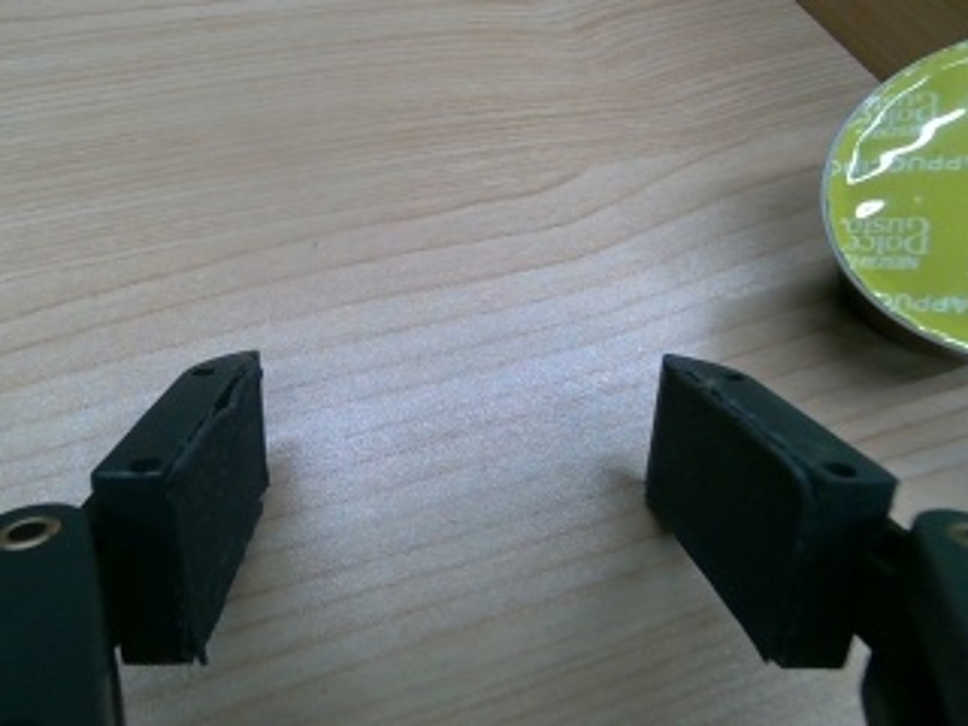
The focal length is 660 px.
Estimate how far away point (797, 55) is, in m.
0.164
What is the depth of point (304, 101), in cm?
15.4
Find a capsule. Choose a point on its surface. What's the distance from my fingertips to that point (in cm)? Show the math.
Where the fingertips would meet: pixel (452, 406), depth: about 11.4 cm
Capsule: pixel (948, 195), depth: about 10.0 cm
Forward = object depth - fingertip depth = 10.0 - 11.4 = -1.4 cm
Right of the fingertips: about 7.5 cm
Down from the fingertips: about -3.3 cm
Total distance = sqrt(forward^2 + right^2 + down^2) = sqrt((-1.4)^2 + 7.5^2 + (-3.3)^2) = 8.3 cm
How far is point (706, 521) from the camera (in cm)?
7.7
